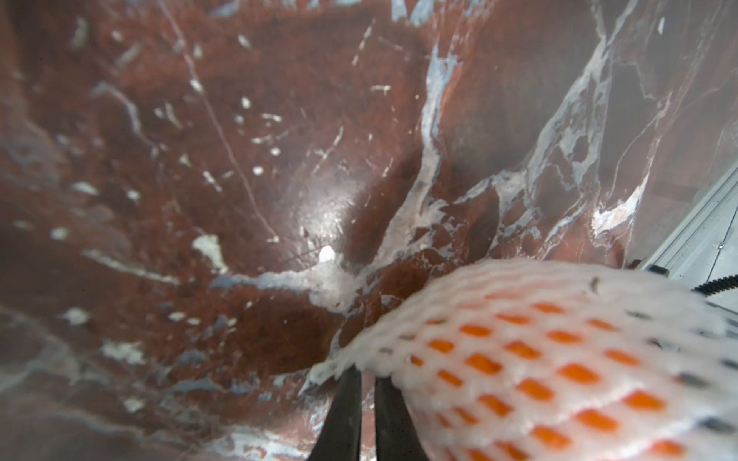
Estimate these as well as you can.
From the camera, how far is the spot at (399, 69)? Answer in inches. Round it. 3 in
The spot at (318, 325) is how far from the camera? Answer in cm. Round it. 8 cm
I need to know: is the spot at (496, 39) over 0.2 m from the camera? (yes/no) no
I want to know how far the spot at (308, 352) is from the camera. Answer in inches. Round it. 3 in
